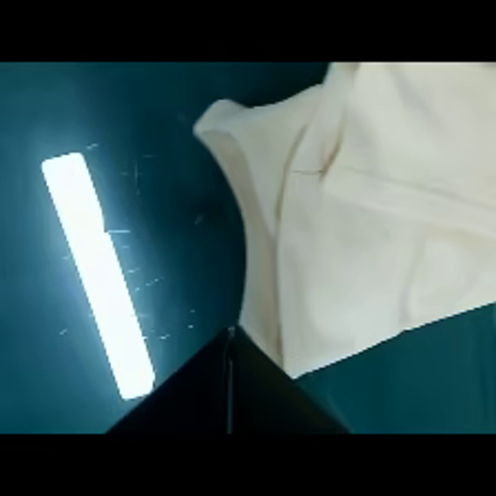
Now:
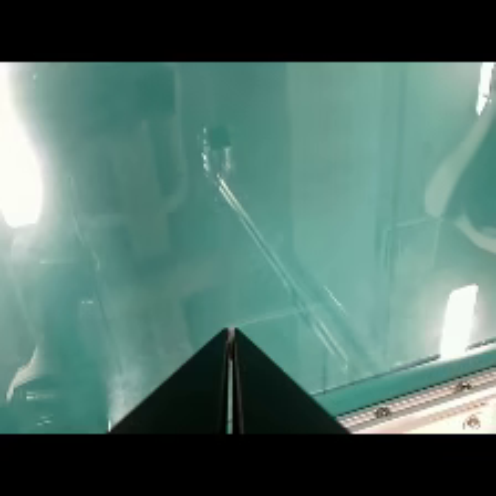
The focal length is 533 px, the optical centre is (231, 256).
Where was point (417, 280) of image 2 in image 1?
out of view
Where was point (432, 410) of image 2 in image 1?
out of view
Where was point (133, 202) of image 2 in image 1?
out of view
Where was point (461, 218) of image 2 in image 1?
out of view
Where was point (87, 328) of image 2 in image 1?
out of view
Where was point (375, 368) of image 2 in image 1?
out of view
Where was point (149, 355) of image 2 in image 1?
out of view
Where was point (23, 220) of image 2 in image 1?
out of view
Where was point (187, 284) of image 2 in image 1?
out of view
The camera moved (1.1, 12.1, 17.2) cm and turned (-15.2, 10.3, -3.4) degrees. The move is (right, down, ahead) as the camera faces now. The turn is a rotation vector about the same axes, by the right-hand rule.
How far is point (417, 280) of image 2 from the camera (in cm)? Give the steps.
Match in image 1: out of view, so can't triangulate
Depth ≈ 36.4 cm
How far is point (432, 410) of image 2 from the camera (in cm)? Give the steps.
Match in image 1: out of view, so can't triangulate
Depth ≈ 42.2 cm
